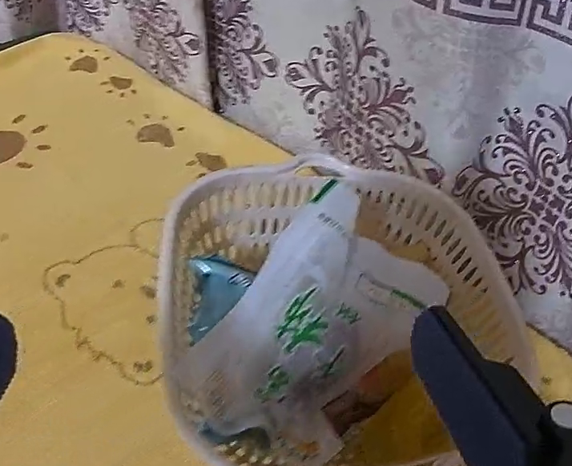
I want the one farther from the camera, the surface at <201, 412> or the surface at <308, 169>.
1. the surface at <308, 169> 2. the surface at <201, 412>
1
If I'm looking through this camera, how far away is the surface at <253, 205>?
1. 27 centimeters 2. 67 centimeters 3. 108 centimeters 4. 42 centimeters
1
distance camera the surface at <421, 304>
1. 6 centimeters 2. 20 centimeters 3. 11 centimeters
2
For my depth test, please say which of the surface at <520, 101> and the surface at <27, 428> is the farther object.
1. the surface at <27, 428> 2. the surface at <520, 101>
2
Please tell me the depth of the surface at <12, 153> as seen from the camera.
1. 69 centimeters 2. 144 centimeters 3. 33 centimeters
3
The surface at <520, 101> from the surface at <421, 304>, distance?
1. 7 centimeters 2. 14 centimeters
2
